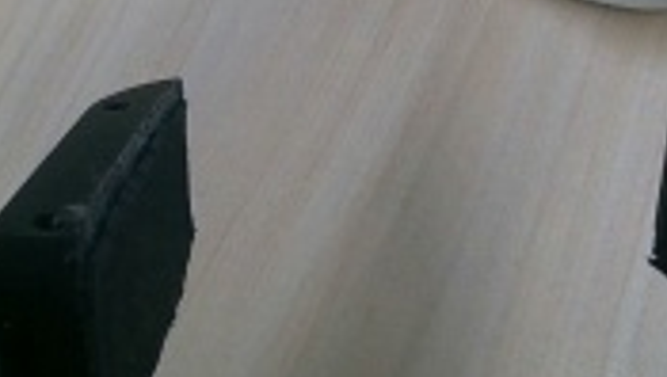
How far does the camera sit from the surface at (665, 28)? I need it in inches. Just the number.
7.4
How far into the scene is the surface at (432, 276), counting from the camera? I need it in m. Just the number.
0.171
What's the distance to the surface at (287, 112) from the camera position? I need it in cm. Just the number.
18.0
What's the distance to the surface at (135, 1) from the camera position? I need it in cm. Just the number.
18.6
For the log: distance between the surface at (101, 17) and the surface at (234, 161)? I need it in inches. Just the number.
1.8
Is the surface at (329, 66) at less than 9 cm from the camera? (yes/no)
no
